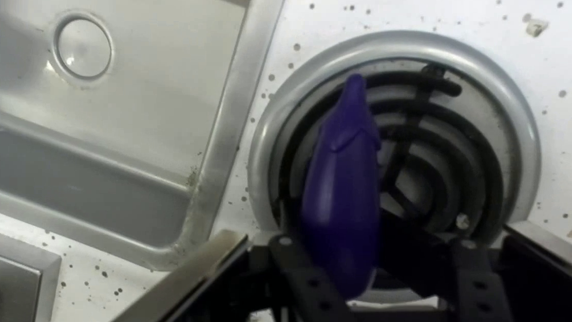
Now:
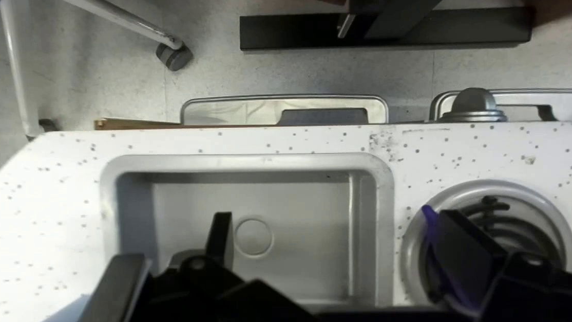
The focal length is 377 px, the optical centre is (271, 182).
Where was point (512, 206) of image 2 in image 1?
[466, 93]
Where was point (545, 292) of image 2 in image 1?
on the gripper
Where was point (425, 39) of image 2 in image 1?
out of view
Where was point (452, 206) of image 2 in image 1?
[369, 63]
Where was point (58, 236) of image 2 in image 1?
out of view
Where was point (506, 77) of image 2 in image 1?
hidden
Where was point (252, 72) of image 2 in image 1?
out of view
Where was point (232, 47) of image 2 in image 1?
out of view
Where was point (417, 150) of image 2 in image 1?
out of view
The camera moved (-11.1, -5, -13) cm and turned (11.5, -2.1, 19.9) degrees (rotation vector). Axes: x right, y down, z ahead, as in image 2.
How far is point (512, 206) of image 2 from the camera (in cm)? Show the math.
In image 1: (466, 93)
Lens distortion: small
Without the rotation = (466, 93) rotated by (-11.5, 2.1, -19.9) degrees = (446, 107)
Shift in y = 107 − 206 = -99 px
Pixels from centre = 107 − 182 = -75 px
Depth = (focal length × move down − pixels from centre × move ahead) ÷ shift = (377 × (-5) − (-75) × (-13)) ÷ (-99) = (-1885 − 975) ÷ (-99) = -2860 ÷ (-99) = 28.9 cm
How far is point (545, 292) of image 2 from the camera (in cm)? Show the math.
In image 1: it moves with the camera, so can't triangulate
Depth ≈ 9.3 cm
